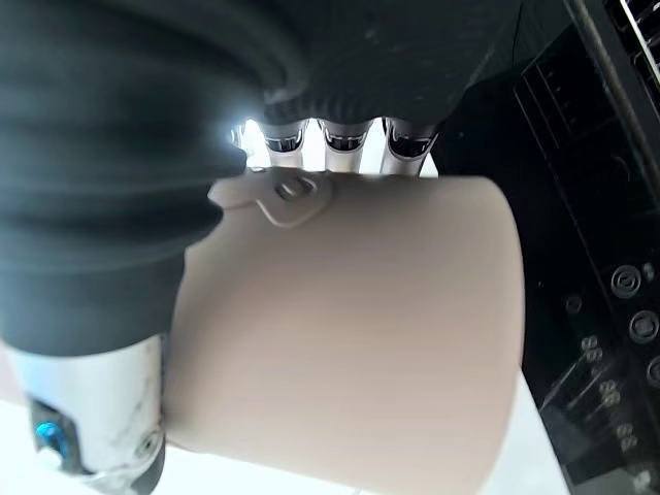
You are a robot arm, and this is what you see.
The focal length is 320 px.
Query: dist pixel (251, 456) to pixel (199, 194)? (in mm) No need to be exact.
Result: 70 millimetres.
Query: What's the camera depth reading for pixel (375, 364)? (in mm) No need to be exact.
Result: 75 millimetres.
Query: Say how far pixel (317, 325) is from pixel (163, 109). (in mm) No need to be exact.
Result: 53 millimetres.
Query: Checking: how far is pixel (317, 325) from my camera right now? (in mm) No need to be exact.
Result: 78 millimetres.
